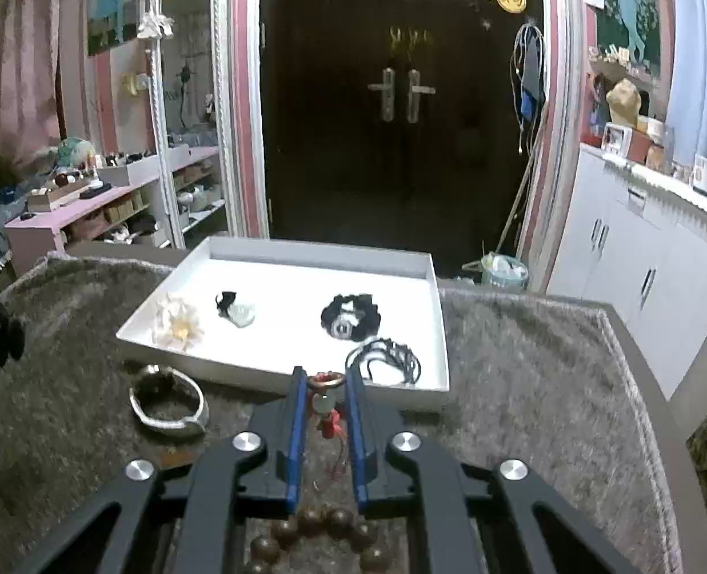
the surface at (395, 32) further than 0.6 m from cam

yes

Distance of the surface at (395, 32) relative to the surface at (118, 68) (metres)?

The distance from the surface at (118, 68) to the surface at (395, 32) is 1.41 m.

how far away is the surface at (568, 73) from the camera in this shot
I need it in metres.

By my estimate, the surface at (568, 73) is 1.08 m from the camera.

